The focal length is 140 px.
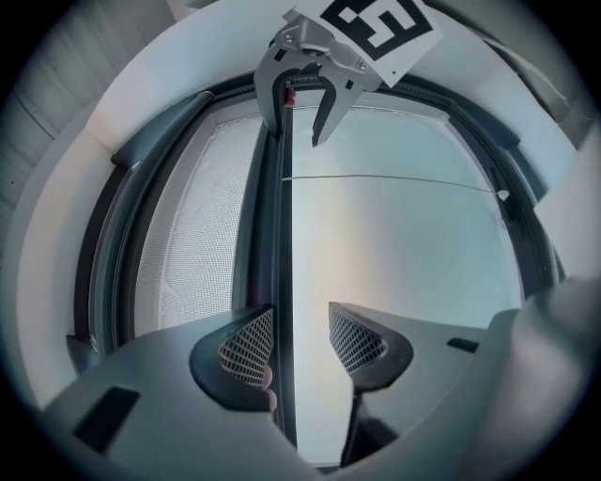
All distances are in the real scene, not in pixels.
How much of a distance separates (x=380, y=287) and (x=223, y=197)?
0.919 feet

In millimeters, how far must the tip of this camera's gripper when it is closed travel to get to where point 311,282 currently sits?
59

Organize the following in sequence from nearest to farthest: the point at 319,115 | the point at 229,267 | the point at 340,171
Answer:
the point at 319,115, the point at 229,267, the point at 340,171

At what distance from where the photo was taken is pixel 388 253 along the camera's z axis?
169mm

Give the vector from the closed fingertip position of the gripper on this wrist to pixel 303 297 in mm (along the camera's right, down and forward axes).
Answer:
(-3, 18, 53)

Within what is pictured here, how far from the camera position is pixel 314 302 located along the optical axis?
16.0cm

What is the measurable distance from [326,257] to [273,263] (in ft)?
0.276

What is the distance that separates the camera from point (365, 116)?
0.916 ft

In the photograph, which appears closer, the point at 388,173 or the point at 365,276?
the point at 365,276

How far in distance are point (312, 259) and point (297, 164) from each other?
171 millimetres

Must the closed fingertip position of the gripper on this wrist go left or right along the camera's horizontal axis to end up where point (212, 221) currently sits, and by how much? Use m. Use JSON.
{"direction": "left", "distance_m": 0.155}

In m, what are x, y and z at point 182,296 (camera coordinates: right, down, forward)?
(-0.185, 0.092, 0.177)

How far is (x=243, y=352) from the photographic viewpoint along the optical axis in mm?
62

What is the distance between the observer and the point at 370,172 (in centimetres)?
21.5

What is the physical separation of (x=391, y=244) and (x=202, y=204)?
32.1cm

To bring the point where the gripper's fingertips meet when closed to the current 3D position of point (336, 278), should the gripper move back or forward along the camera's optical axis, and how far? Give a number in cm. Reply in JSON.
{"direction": "forward", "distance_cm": 5.6}

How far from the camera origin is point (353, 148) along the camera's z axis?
0.238m

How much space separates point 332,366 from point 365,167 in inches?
11.78

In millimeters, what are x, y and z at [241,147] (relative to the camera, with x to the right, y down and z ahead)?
(-131, -206, 276)

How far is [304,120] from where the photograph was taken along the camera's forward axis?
0.289 metres

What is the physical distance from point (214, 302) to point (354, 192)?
10.33 inches

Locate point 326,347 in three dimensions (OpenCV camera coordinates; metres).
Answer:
(0.031, 0.127, 0.140)

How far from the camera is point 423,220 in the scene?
0.177 metres

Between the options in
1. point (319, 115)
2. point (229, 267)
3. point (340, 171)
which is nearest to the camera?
point (319, 115)

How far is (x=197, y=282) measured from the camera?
0.183m

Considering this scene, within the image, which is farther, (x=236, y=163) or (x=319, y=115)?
(x=236, y=163)

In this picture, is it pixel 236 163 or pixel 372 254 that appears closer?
pixel 372 254
